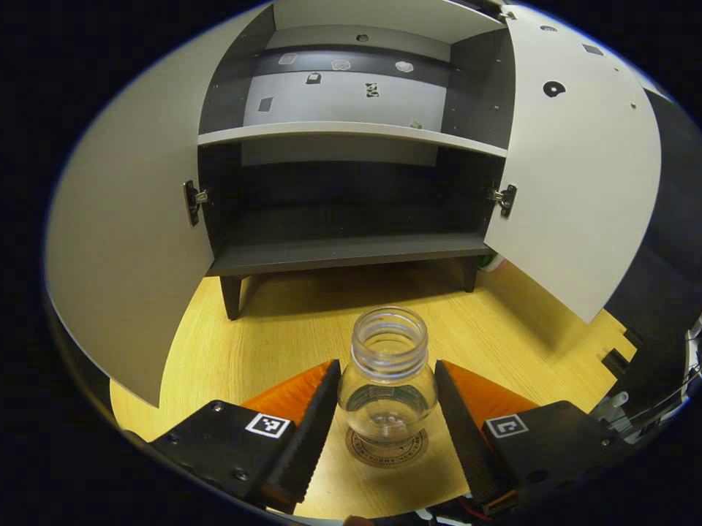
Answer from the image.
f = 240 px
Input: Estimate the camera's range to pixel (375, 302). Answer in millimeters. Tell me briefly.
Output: Along the camera's viewing axis, pixel (375, 302) is 388 millimeters out.
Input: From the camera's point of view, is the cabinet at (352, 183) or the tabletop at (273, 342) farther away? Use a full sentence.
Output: Comparing how far the tabletop at (273, 342) and the cabinet at (352, 183) are from the camera, the farther is the cabinet.
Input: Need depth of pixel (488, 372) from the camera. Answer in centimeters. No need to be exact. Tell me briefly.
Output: In camera coordinates, pixel (488, 372) has a depth of 25 centimeters.
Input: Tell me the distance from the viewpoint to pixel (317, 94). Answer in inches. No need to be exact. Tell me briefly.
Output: Looking through the camera, pixel (317, 94) is about 15 inches away.
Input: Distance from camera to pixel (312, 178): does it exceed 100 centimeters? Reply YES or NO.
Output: NO.
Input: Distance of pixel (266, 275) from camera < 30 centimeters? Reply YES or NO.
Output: NO.
